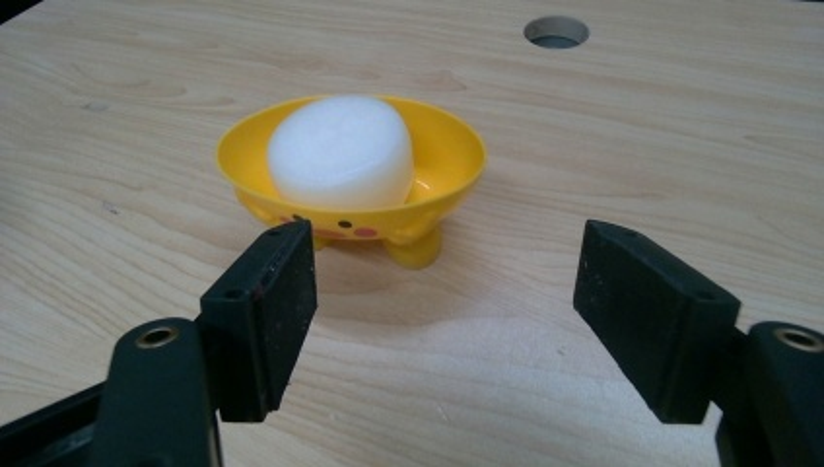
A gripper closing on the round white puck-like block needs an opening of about 6.2 cm.
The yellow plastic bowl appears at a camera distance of 20.6 cm.
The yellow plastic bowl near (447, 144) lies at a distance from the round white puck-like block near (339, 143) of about 5.6 cm.
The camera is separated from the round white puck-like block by 17.7 cm.
